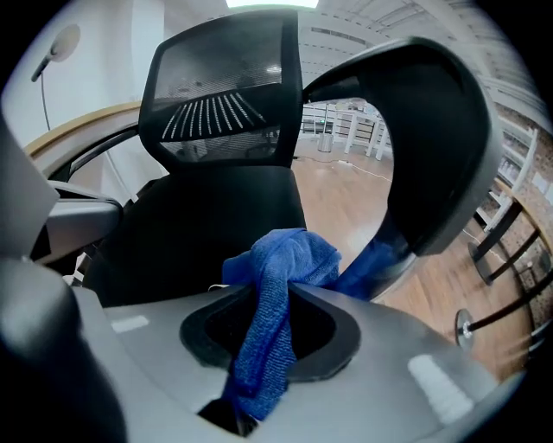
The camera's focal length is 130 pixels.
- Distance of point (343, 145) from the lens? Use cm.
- Maybe 249.9 cm.
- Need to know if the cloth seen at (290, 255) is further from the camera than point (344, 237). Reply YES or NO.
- NO
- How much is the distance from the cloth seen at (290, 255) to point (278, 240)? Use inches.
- It comes to 0.7 in.
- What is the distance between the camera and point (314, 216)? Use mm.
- Maybe 909 mm.
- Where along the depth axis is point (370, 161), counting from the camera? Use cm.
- About 190.9 cm.
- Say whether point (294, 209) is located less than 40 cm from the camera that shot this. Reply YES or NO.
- YES
